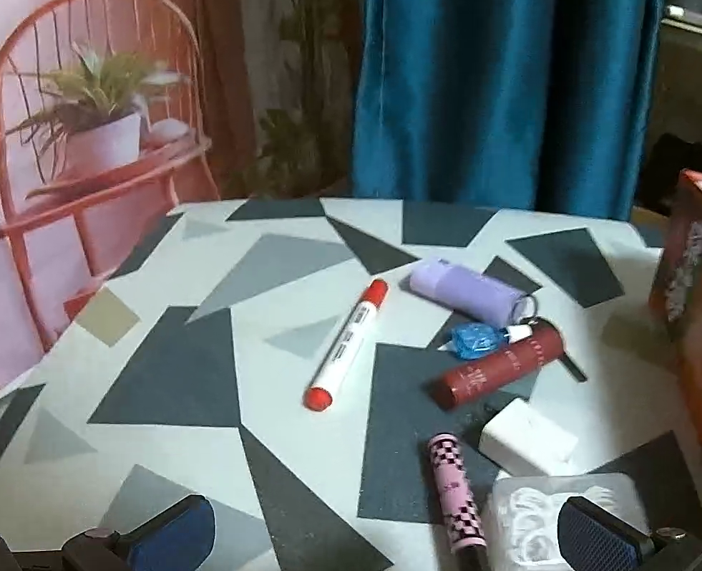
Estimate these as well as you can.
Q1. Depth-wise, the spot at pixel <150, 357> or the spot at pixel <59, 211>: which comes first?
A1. The spot at pixel <150, 357>.

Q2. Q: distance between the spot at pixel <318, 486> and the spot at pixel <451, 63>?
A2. 43.3 cm.

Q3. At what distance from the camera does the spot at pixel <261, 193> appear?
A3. 115.5 cm.

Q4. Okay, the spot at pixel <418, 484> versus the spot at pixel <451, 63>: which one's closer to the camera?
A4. The spot at pixel <418, 484>.

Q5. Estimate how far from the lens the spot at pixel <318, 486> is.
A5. 27.9 cm.

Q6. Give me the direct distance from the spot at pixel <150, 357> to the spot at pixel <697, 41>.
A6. 77.9 cm.

